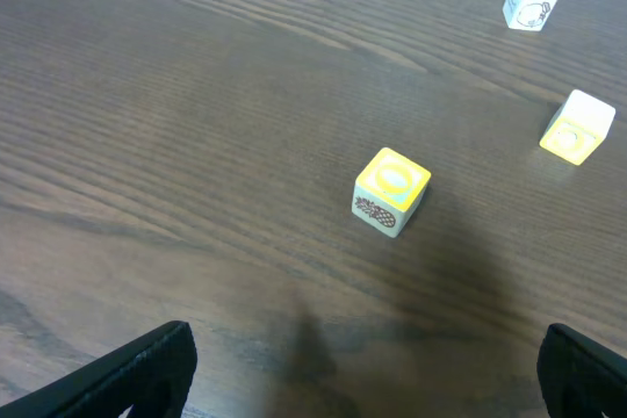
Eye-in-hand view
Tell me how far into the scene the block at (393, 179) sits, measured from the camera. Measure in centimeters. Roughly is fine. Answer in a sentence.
The block at (393, 179) appears at a camera distance of 19 centimeters.
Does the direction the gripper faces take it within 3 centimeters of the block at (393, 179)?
Yep.
